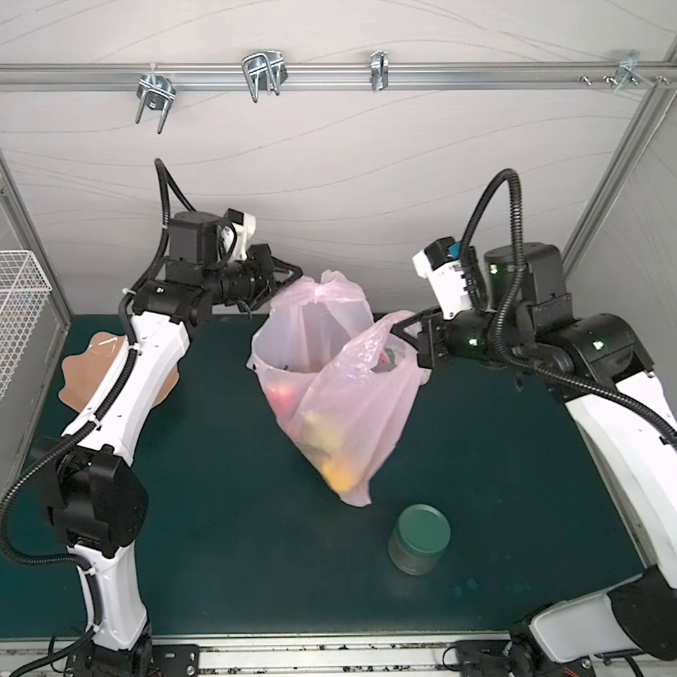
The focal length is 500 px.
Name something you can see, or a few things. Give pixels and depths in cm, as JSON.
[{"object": "metal crossbar rail", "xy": [602, 74], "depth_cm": 81.7}]
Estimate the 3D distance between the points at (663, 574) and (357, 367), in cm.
39.7
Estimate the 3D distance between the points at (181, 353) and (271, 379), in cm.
24.0
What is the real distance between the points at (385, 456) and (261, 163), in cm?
59.1
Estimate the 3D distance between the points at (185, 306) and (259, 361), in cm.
21.1
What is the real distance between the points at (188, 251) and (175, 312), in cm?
9.0
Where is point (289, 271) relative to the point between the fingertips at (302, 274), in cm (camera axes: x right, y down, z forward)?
-2.1, -0.1, -1.0
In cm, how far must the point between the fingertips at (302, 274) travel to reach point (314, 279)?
3.7
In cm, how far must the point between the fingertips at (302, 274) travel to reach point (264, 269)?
10.1
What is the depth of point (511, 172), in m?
0.464
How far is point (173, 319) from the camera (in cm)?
58.8
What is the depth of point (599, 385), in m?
0.430
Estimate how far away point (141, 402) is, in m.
0.538
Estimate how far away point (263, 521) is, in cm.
90.9
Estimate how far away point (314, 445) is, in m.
0.845
